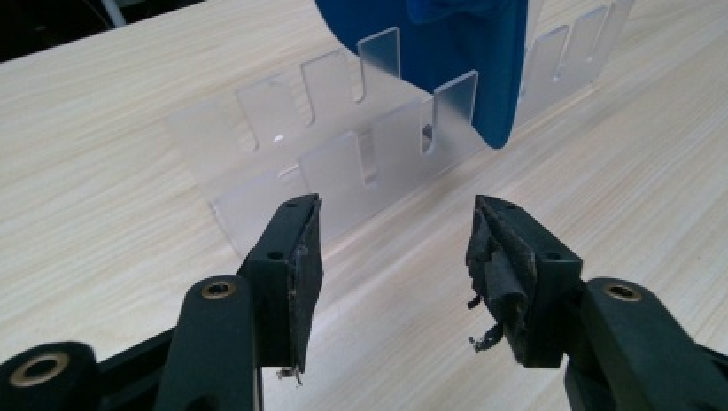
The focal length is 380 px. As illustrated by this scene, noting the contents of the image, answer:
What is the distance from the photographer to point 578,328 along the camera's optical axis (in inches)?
2.84

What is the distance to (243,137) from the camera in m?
0.229

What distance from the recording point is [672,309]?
180 millimetres

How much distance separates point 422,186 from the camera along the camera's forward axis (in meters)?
0.236

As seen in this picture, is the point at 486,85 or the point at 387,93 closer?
the point at 486,85

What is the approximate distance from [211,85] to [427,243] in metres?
0.231

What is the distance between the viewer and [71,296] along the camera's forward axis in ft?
0.659

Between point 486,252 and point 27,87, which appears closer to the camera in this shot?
point 486,252

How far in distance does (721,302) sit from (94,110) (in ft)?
1.396

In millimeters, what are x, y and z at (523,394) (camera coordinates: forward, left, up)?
(159, -67, -79)

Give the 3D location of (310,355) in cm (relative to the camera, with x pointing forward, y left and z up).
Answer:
(17.5, 2.4, -6.9)

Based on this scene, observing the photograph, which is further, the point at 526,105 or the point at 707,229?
the point at 526,105

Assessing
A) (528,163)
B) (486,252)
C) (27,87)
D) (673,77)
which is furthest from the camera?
(27,87)

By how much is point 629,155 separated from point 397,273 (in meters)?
0.175

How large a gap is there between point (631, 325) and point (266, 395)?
0.148m

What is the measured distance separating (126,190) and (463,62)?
8.82 inches

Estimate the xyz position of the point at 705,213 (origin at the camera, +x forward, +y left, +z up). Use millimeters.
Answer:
(214, -192, -5)

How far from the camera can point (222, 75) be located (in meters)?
0.331

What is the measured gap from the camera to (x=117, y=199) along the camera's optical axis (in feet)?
0.805

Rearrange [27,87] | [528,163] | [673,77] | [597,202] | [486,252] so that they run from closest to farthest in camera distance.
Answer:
[486,252]
[597,202]
[528,163]
[673,77]
[27,87]

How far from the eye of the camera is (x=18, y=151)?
28.0 cm

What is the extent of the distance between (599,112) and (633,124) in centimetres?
2.3

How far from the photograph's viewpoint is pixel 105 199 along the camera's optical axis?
24.6 cm
